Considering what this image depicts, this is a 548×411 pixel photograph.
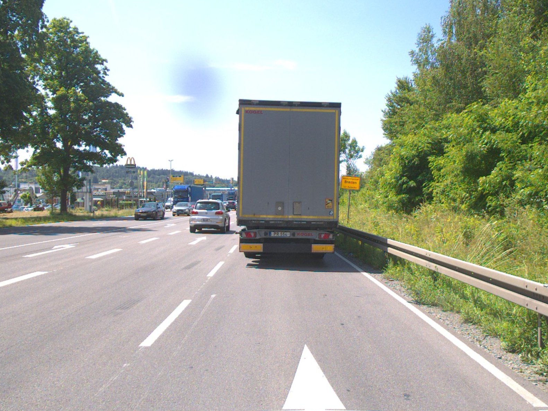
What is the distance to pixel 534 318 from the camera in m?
6.31

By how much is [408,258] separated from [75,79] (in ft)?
157

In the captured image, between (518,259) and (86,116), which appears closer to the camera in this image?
(518,259)

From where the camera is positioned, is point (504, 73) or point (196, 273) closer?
point (196, 273)

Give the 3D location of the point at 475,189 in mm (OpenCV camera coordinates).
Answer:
(7157, -527, 19607)

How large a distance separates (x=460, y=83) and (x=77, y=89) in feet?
121

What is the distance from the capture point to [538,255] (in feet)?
38.7

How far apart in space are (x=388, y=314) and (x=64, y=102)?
52.4 meters

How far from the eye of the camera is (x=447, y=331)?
7.00 m

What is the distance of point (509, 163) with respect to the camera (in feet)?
59.1

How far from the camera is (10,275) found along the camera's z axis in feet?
39.0

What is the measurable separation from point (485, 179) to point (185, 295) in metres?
12.4

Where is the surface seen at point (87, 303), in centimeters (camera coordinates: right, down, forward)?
(-284, 143, 872)

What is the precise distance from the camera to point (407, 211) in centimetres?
2821

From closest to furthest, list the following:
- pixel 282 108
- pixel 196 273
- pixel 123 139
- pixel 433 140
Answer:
1. pixel 196 273
2. pixel 282 108
3. pixel 433 140
4. pixel 123 139

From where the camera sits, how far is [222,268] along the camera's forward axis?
13.6m

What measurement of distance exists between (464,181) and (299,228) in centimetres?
892

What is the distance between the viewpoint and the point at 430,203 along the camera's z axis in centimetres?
2689

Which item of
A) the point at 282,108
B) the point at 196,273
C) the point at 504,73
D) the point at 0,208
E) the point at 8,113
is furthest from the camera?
the point at 0,208

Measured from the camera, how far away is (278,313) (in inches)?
321

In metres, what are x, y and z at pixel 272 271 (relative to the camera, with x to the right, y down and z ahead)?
(-0.04, 1.48, 13.10)

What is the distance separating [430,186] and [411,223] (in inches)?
155

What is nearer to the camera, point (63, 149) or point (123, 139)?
point (63, 149)
